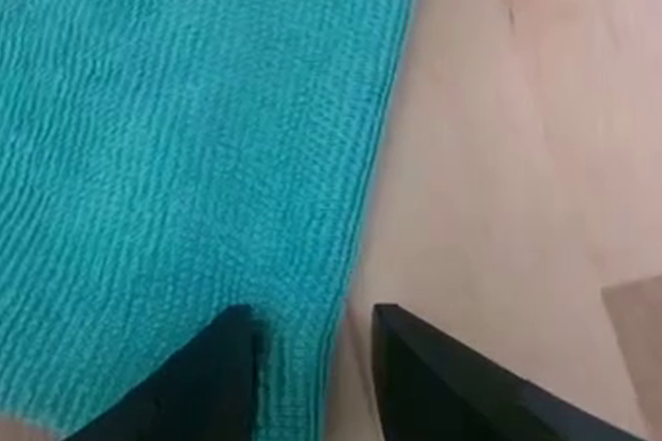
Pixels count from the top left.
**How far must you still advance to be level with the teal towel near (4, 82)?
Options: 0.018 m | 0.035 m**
0.035 m

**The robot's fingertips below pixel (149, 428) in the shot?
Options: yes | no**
no

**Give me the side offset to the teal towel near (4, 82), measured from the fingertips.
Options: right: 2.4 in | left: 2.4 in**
left: 2.4 in

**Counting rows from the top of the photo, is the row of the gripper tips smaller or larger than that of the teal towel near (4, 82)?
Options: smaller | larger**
larger

